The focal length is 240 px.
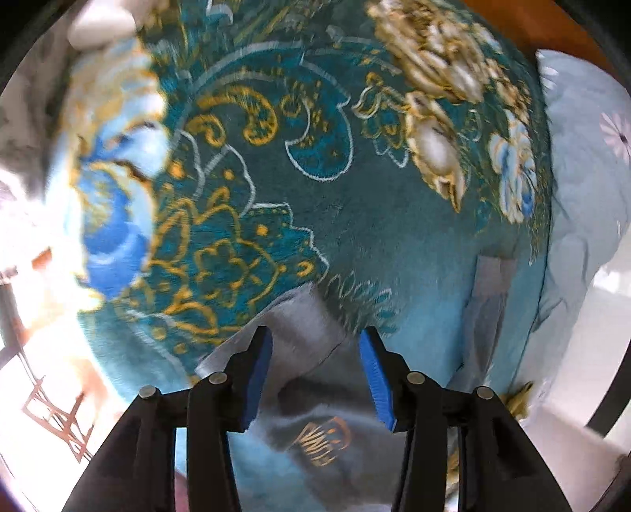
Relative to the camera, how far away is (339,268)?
0.186 metres

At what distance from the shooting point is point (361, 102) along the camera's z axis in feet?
0.523

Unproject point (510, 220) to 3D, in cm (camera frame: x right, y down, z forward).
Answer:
(28.6, -7.2, 26.4)

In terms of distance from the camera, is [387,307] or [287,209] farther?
[387,307]

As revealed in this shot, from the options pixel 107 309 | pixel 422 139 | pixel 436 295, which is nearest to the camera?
pixel 107 309

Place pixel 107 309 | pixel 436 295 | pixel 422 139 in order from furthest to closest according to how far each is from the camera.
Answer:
pixel 436 295
pixel 422 139
pixel 107 309

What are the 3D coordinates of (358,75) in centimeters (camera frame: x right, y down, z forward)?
(3.6, -16.1, 15.2)

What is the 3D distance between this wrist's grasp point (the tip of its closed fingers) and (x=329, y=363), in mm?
86

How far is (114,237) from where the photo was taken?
0.405 ft

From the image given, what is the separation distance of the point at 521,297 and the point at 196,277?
0.501 m

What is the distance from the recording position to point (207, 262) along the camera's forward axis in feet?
0.496

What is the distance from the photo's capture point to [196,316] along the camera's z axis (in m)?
0.156

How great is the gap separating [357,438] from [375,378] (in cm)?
23.3

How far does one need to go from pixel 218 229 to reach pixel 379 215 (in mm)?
123

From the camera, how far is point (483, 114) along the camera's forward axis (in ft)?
0.679

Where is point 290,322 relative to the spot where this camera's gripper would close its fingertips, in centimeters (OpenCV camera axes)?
(-1.7, 0.4, 4.5)

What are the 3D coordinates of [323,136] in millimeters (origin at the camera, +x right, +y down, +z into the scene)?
(7, -97, 158)

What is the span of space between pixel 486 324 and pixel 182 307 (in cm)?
33.5

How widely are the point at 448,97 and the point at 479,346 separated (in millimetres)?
309

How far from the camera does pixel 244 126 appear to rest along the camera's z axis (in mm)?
137

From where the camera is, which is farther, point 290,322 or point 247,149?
point 290,322

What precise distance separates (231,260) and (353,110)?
14.7 centimetres

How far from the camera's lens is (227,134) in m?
0.135

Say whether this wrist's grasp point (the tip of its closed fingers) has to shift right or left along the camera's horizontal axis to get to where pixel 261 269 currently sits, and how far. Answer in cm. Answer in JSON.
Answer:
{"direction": "left", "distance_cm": 3.6}

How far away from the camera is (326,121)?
0.509 ft

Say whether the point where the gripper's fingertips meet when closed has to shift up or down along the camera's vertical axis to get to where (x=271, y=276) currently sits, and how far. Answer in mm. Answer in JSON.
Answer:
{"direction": "up", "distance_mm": 30}

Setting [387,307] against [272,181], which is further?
[387,307]
